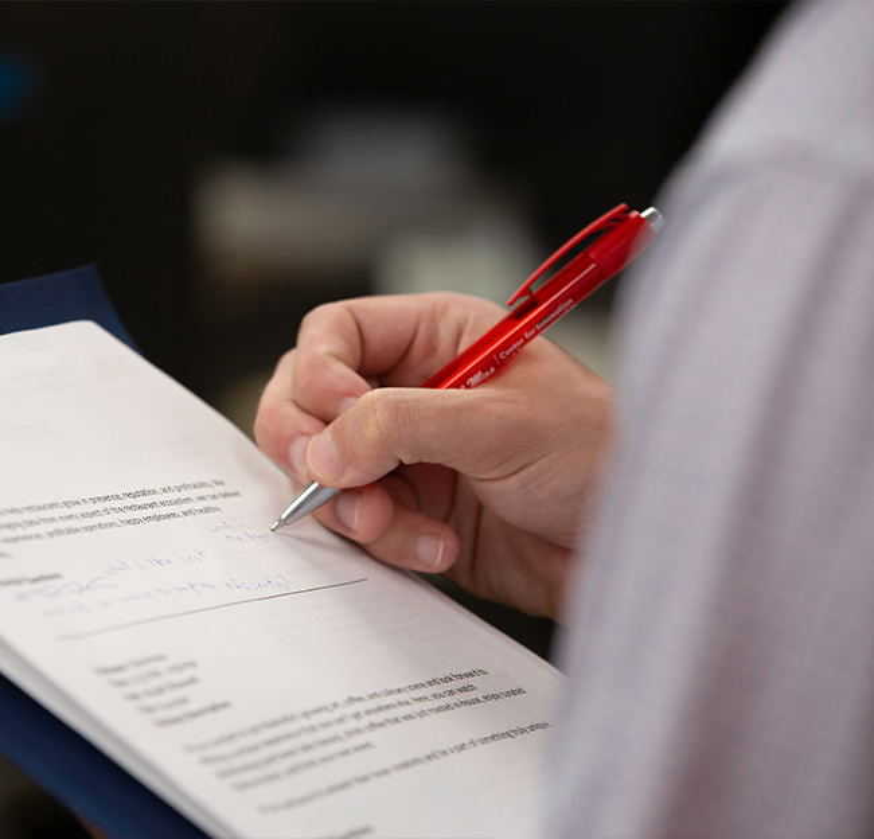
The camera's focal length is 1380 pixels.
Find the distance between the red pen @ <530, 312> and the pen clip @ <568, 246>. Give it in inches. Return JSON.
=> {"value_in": 0.8}
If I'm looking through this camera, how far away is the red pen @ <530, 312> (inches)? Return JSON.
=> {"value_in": 14.9}
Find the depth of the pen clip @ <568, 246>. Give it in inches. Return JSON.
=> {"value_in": 14.7}
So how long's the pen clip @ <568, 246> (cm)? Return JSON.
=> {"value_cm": 4.1}
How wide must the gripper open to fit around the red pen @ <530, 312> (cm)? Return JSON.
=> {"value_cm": 1.2}
